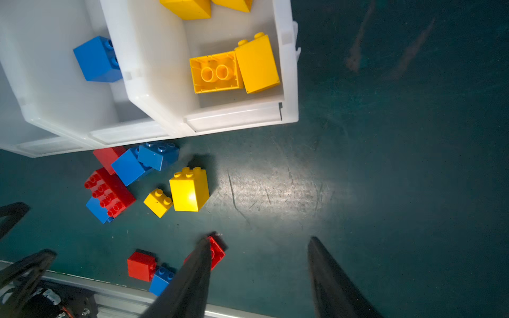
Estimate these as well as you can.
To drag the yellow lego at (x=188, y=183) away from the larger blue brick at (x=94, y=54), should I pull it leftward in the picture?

no

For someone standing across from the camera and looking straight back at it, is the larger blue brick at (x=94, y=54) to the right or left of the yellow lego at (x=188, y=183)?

right

